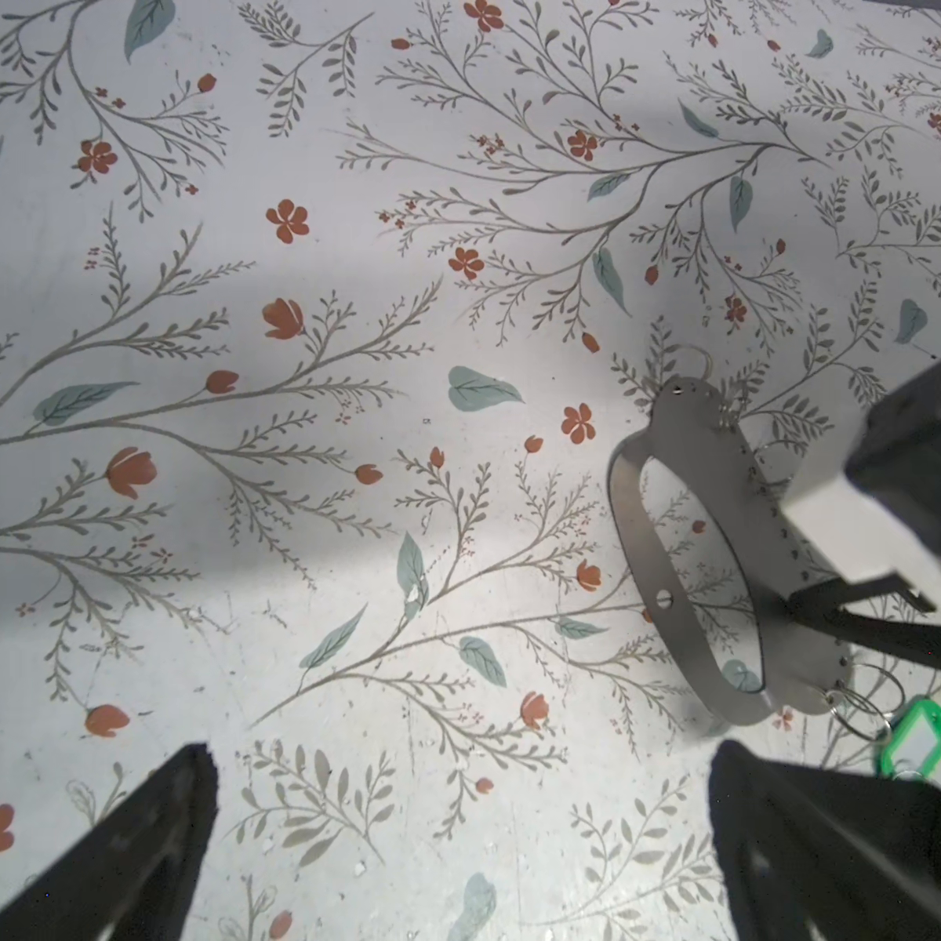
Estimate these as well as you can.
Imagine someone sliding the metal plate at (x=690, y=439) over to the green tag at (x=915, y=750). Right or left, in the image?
right
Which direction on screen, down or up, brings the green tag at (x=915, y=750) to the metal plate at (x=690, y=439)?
up
